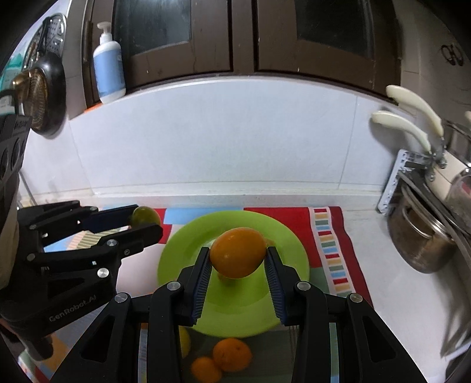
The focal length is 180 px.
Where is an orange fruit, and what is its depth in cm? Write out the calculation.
Pixel: (238, 252)
Opposite edges: (218, 272), (258, 231)
Size in pixels = √((258 - 218)² + (272 - 231)²) = 57 px
Physical size ≈ 3.6 cm
Distance = focal length × physical size / size in pixels = 180 × 3.6 / 57 = 11.4 cm
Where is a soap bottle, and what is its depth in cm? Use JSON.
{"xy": [110, 71], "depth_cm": 20.7}
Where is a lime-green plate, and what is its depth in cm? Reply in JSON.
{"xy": [238, 309], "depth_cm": 20.3}
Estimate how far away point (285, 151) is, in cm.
30.2
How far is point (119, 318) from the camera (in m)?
0.05
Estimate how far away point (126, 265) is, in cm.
25.7
